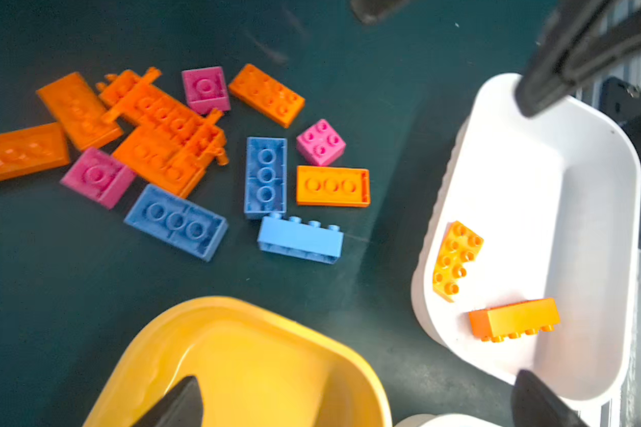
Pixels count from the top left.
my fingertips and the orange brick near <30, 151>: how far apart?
31.3 cm

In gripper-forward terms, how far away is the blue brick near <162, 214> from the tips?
17.3 cm

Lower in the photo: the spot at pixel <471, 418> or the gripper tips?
the spot at pixel <471, 418>

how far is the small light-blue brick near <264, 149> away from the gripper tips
22.6 cm

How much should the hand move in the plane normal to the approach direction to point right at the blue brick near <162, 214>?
left 14.7 cm / down 5.0 cm

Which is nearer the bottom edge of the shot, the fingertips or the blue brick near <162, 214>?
the fingertips

